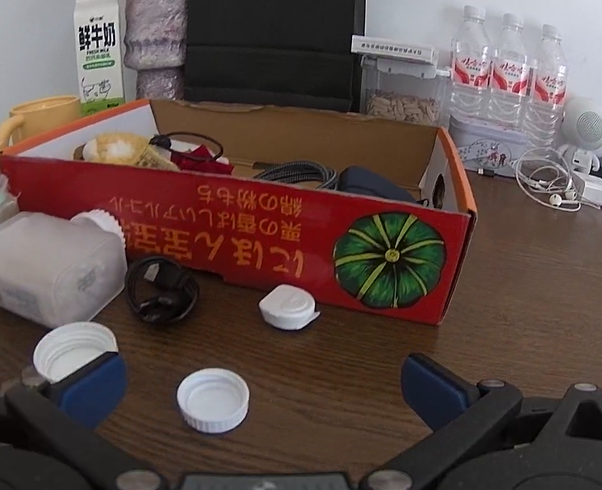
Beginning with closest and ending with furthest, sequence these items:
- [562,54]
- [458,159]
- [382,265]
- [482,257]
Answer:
[382,265] < [458,159] < [482,257] < [562,54]

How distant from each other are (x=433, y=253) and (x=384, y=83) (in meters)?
0.390

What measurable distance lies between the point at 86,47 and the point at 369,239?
57.2 cm

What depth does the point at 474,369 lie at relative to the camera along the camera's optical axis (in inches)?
8.08

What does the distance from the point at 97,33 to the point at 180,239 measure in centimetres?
49.5

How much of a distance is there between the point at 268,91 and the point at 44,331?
473 millimetres

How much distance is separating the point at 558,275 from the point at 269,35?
1.536 feet

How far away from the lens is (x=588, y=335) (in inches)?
9.16

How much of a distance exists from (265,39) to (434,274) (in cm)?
46.2

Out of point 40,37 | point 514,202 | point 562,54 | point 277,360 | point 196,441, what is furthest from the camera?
point 40,37

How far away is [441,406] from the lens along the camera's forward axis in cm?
10.0

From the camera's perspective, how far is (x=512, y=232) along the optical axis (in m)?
0.365

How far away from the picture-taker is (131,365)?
189mm

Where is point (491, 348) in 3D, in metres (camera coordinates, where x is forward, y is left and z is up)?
(0.221, -0.109, -0.057)

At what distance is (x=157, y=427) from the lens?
0.525ft

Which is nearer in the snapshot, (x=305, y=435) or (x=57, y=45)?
(x=305, y=435)

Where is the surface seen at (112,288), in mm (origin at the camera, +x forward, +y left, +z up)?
(225, 106, -24)

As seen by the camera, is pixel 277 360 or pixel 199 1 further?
pixel 199 1

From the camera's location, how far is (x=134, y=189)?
0.239 meters

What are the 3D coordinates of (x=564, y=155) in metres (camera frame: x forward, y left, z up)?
(0.566, -0.413, 0.140)

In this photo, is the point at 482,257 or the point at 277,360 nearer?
the point at 277,360

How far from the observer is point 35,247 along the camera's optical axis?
0.205 metres

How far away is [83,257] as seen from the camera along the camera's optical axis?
0.671 feet
